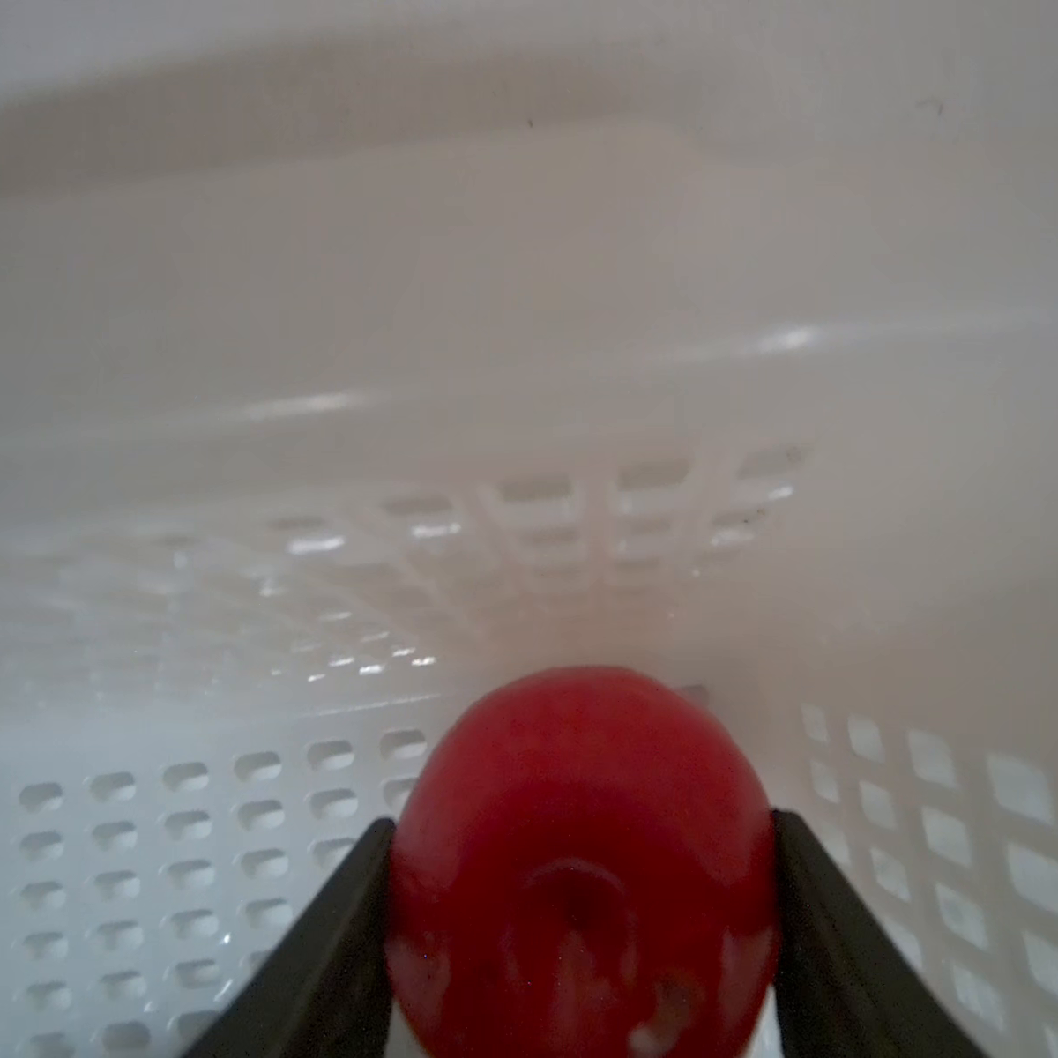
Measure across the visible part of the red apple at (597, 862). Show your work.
True size ≈ 4.8 cm
Endpoints: (391, 862), (772, 862)
Size in pixels = 772 - 391 = 381 px
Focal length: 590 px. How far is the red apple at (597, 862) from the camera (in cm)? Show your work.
Depth = focal length × true size / size in pixels = 590 × 4.8 / 381 = 7.4 cm
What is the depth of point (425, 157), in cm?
14.8
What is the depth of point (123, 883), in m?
0.129
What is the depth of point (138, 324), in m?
0.144
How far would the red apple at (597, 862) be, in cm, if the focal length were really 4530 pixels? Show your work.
Depth = focal length × true size / size in pixels = 4530 × 4.8 / 381 = 57.1 cm
